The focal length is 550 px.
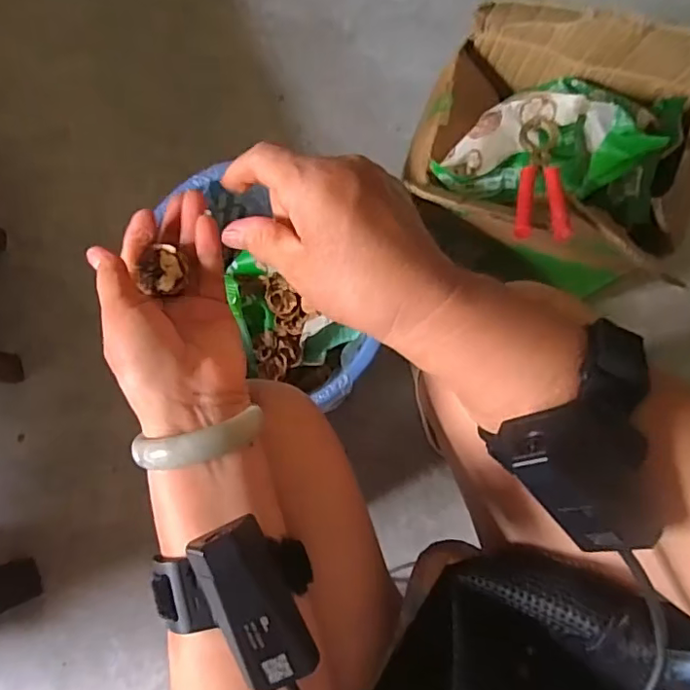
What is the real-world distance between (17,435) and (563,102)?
84.0cm

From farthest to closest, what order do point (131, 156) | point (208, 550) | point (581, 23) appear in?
point (131, 156), point (581, 23), point (208, 550)

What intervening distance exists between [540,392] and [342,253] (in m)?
0.11

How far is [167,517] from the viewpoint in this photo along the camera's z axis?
0.859 ft

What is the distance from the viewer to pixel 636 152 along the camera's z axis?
0.56m

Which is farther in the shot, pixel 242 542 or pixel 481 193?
pixel 481 193

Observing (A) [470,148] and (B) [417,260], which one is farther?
(A) [470,148]

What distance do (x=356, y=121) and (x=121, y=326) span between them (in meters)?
0.74

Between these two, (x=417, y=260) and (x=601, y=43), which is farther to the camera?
(x=601, y=43)

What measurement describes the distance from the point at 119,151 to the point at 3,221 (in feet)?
0.75

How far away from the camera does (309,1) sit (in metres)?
0.94

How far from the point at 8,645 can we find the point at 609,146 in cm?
99.5

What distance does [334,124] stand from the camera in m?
0.92

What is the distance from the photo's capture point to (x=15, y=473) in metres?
0.78

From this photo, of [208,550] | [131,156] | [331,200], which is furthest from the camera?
[131,156]

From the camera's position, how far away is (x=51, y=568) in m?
0.77

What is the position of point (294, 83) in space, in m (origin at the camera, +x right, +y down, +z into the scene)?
(-0.095, -0.415, 0.924)

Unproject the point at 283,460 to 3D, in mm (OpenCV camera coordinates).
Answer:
(-37, 66, 300)

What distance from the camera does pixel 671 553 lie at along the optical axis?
0.874ft

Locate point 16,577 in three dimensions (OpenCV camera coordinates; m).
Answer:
(-0.472, 0.334, 0.685)

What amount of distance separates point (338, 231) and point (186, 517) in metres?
0.16

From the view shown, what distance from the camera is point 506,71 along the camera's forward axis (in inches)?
28.13

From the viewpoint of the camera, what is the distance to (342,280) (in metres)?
0.27
